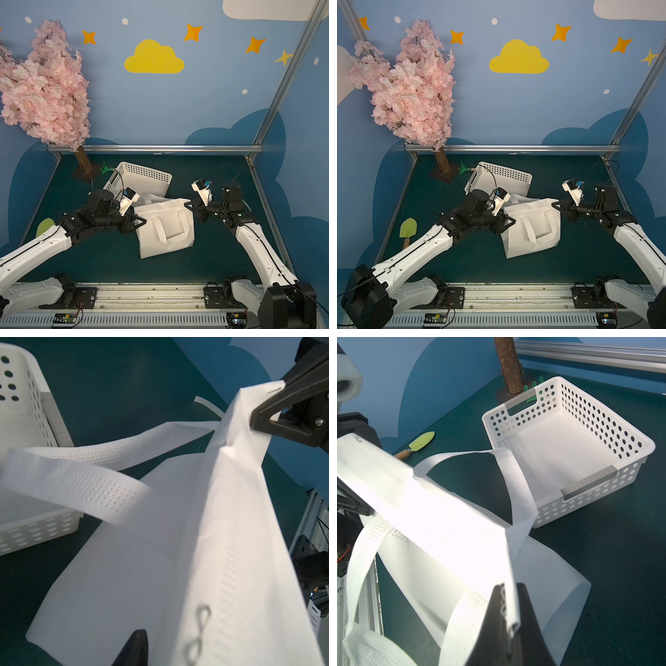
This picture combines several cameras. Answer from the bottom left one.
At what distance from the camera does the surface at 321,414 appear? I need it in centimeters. 15.5 centimeters.
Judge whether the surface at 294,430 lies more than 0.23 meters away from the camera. No.
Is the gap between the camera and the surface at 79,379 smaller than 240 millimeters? No.
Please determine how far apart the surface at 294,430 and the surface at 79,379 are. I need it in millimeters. 373 millimeters.
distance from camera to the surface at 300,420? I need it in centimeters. 16.5 centimeters.
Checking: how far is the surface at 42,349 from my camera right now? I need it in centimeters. 38.3 centimeters.
